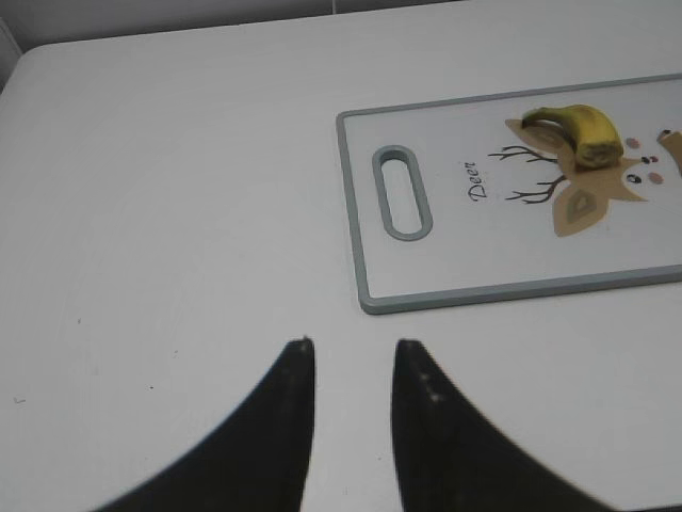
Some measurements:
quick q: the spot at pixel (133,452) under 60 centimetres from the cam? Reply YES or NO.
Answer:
YES
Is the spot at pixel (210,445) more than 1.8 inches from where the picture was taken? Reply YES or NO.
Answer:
YES
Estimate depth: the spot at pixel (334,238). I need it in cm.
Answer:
Somewhere near 42.7 centimetres.
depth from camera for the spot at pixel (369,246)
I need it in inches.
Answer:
About 16.3 inches from the camera.
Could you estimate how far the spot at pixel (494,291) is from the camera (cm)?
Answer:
Estimated at 38.0 centimetres.
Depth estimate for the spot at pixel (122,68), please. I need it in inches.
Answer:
The camera is 23.8 inches from the spot at pixel (122,68).
